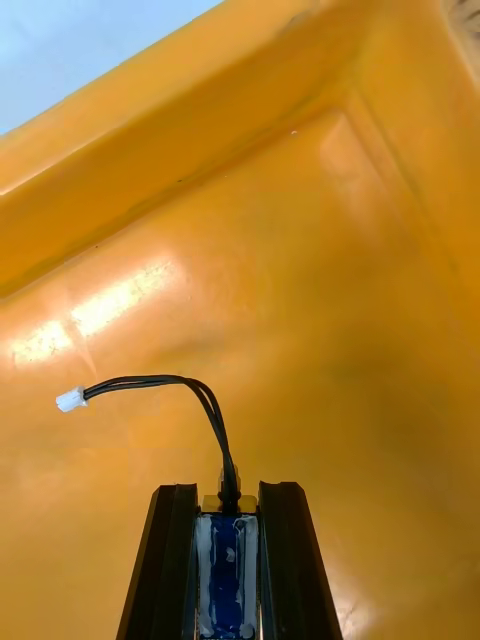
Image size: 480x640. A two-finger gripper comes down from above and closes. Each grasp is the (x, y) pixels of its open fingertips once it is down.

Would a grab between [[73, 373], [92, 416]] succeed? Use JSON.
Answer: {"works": true}

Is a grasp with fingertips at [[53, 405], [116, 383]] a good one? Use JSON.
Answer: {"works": false, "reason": "slips"}

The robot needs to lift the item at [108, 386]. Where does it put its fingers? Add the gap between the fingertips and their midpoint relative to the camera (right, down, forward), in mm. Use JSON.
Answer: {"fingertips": [[85, 364], [102, 421]], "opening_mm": 27, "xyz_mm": [-61, 37, 174]}

